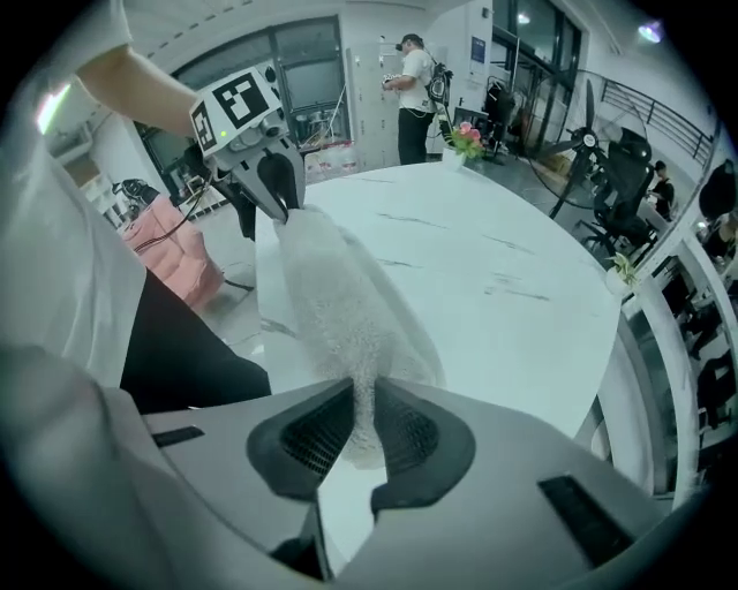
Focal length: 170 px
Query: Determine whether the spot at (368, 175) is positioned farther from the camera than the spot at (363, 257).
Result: yes
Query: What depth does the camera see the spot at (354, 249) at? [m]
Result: Looking through the camera, the spot at (354, 249) is about 0.256 m away.
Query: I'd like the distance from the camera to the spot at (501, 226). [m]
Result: Seen from the camera, the spot at (501, 226) lies at a depth of 0.297 m.
